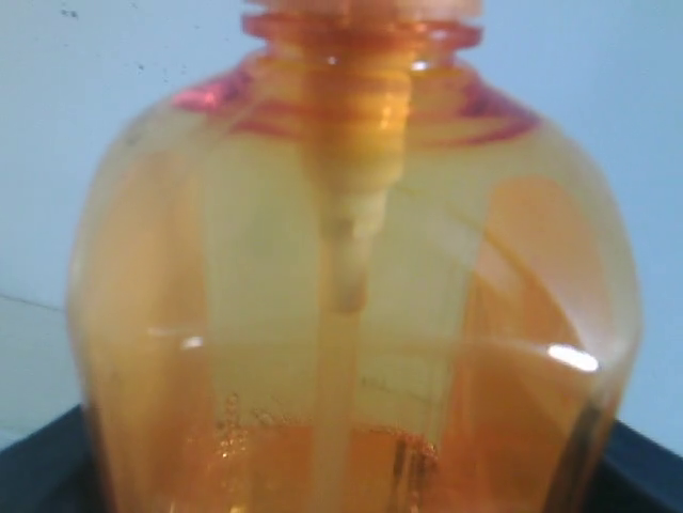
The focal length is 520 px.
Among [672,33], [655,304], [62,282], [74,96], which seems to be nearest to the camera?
[672,33]

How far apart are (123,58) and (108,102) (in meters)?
0.04

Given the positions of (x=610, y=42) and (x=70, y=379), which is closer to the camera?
(x=610, y=42)

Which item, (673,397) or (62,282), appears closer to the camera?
(673,397)

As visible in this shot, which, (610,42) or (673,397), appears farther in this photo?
(673,397)

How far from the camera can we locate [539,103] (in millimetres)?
379

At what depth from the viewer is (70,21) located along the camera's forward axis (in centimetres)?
45.1

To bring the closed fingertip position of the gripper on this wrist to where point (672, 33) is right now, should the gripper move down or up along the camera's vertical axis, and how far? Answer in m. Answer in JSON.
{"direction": "up", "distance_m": 0.161}

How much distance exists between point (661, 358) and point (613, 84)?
0.23 meters

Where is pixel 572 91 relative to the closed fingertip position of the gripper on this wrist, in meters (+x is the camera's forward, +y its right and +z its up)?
(0.252, 0.164, 0.132)

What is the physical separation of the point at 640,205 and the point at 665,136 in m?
0.05

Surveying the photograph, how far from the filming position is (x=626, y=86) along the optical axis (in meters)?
0.36

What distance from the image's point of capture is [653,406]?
458mm

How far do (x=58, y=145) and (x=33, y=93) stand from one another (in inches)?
1.98

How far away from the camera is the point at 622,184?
38.5 centimetres

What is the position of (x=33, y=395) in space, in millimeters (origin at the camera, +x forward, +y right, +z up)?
(472, -272, -144)

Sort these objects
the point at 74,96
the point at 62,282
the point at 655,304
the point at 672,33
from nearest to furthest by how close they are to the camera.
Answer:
the point at 672,33, the point at 655,304, the point at 74,96, the point at 62,282

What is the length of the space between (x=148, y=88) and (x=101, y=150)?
0.275ft

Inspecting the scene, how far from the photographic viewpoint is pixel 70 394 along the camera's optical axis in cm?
47.7

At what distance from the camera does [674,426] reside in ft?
1.51

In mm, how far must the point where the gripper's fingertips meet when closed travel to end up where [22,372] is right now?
491

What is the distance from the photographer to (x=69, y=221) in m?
0.54

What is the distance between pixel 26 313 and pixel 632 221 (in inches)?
23.74

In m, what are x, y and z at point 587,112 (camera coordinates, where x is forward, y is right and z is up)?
(0.376, 0.175, 0.086)

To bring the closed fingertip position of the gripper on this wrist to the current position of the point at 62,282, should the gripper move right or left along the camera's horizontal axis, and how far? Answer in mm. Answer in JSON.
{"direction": "left", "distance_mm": 302}

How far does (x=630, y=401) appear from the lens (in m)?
0.46

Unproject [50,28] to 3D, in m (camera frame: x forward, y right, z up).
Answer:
(0.459, -0.250, 0.177)
